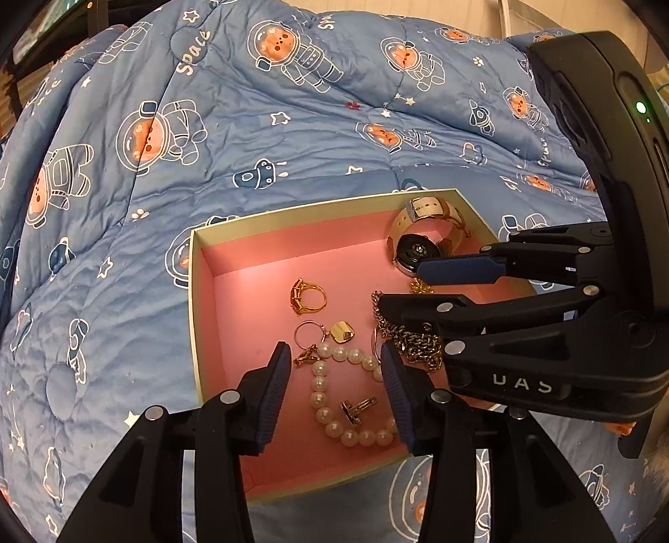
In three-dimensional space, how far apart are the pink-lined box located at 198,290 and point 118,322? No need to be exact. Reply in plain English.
Point 118,322 lies at a distance from the pink-lined box located at 198,290 of about 93 millimetres.
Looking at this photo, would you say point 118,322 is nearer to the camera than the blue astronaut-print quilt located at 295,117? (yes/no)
yes
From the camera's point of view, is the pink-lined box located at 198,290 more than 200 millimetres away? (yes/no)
no
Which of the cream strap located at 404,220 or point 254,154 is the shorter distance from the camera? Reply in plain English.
Between the cream strap located at 404,220 and point 254,154, the one more in the foreground is the cream strap located at 404,220.
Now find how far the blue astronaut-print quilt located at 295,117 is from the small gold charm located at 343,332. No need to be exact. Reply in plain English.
The segment joining the small gold charm located at 343,332 and the blue astronaut-print quilt located at 295,117 has a length of 272 millimetres.
